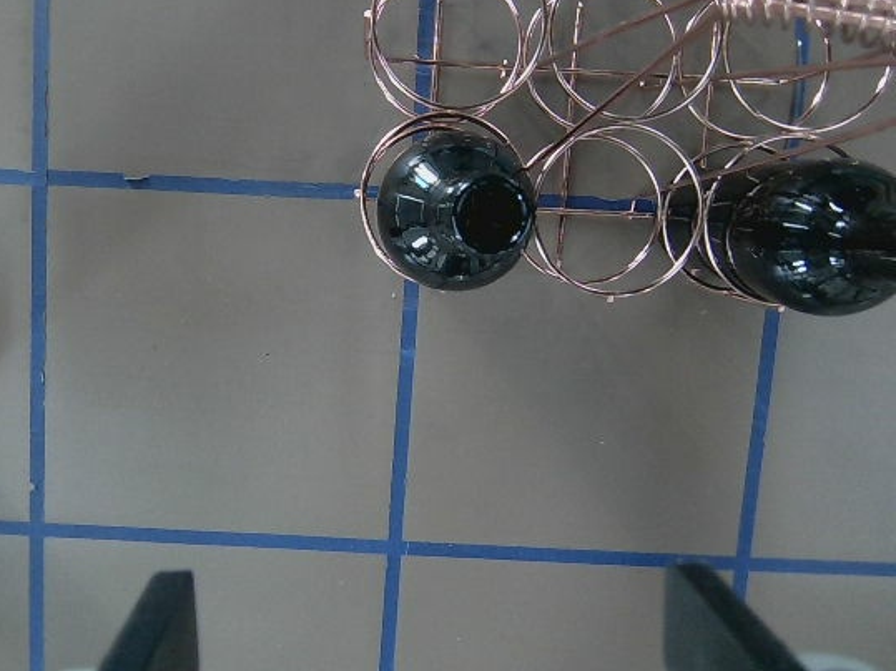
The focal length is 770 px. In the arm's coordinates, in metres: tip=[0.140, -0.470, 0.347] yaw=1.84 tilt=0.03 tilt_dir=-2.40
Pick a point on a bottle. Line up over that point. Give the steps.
Bottle: at (454, 208)
Where the gripper would land: (395, 351)
Error right in the image: about 0.015 m
Error up in the image: about 0.082 m
Image right, in the arm's axes = (cos(yaw), sin(yaw)) = (cos(1.84), sin(1.84)) = (-0.266, 0.964)
Image up, in the arm's axes = (-sin(yaw), cos(yaw)) = (-0.964, -0.266)
Move = error right * image right + error up * image up = 0.015 * (-0.266, 0.964) + 0.082 * (-0.964, -0.266) = (-0.083, -0.007) m
Goal = tip + move = (0.140, -0.470) + (-0.083, -0.007) = (0.057, -0.477) m
Length of the move = sqrt((-0.083)^2 + (-0.007)^2) = 0.083 m
Lined up before the move (within 0.02 m)? 0.083 >= 0.02, so no
